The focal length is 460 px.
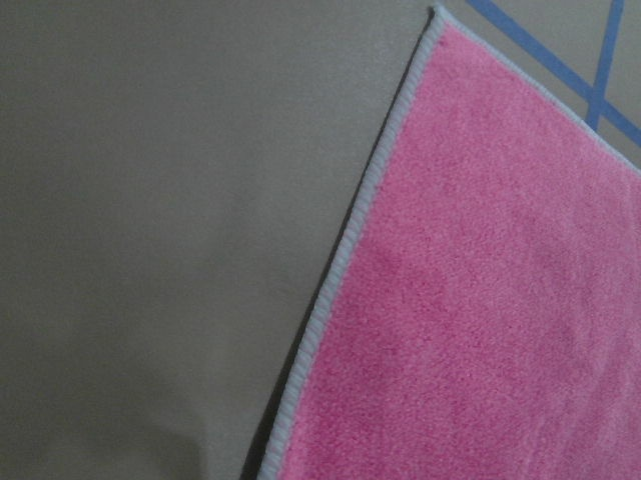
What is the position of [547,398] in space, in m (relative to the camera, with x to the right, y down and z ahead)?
(0.108, 0.075, 0.221)

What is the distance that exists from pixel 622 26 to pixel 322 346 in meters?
0.255

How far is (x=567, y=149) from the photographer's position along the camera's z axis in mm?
237

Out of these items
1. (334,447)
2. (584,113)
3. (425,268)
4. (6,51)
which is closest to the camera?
(6,51)

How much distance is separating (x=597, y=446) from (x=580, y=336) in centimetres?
5.7

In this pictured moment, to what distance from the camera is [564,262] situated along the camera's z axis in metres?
0.230

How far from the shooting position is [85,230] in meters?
0.147

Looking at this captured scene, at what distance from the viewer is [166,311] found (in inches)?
6.14

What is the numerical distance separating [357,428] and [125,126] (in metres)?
0.139

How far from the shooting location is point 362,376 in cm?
18.3

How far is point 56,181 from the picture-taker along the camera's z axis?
0.474ft

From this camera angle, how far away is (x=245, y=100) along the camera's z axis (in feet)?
0.561

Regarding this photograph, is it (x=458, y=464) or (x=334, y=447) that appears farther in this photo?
(x=458, y=464)

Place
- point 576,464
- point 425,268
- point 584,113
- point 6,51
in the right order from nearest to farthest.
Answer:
point 6,51
point 425,268
point 576,464
point 584,113

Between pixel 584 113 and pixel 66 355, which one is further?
pixel 584 113

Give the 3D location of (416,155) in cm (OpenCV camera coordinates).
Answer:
(4.1, -3.7, 19.9)

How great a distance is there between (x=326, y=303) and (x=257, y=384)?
3.9 centimetres

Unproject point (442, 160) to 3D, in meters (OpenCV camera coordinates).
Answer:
(0.054, -0.036, 0.205)

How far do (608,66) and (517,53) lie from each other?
0.071m

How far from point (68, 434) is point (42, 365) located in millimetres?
23

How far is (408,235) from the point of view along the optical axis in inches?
7.69

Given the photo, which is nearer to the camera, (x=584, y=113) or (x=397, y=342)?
(x=397, y=342)

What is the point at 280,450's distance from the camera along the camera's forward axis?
167 mm
